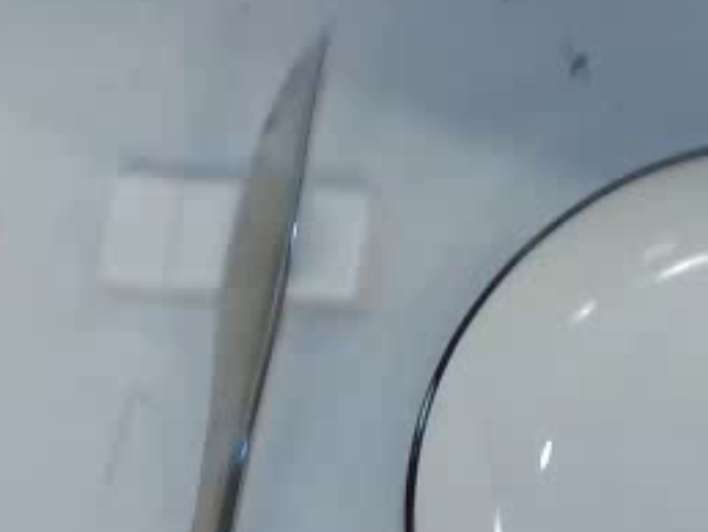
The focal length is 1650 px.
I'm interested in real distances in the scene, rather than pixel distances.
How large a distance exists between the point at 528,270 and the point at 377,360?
2.22 inches

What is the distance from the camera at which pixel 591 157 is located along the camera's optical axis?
1.446ft

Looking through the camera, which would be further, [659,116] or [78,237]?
[78,237]

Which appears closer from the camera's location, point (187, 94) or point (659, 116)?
point (659, 116)

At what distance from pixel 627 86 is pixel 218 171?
11.6 cm

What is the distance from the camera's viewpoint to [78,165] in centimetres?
48.1

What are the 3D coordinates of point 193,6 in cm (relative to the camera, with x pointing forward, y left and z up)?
(48.6, 4.5, 7.4)

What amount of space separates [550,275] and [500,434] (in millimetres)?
42

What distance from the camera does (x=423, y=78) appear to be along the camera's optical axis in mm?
461

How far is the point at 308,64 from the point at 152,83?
46mm

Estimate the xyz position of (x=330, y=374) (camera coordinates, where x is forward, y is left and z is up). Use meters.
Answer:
(0.444, 0.006, -0.029)

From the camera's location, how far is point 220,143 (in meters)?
0.472

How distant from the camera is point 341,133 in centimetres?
46.3

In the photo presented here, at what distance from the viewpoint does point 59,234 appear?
477 millimetres

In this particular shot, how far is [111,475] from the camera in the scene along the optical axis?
45.3 cm

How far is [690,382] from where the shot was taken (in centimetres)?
41.0

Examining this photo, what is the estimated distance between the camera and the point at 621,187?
40.6 centimetres

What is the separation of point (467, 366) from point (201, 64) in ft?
0.425

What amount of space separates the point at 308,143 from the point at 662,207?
107mm

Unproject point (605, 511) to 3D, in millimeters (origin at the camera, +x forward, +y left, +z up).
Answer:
(407, -62, -61)
